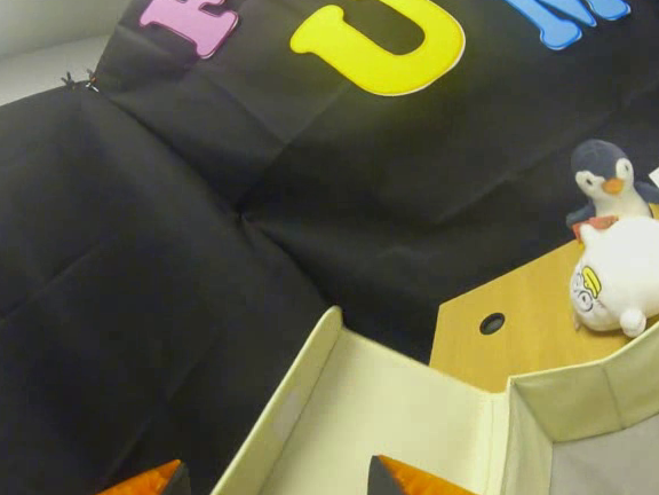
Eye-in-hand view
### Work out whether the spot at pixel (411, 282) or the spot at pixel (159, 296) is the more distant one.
That's the spot at pixel (411, 282).

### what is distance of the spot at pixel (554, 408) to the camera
I'd say 30 centimeters.

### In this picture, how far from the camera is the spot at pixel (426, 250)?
87 centimeters, roughly.

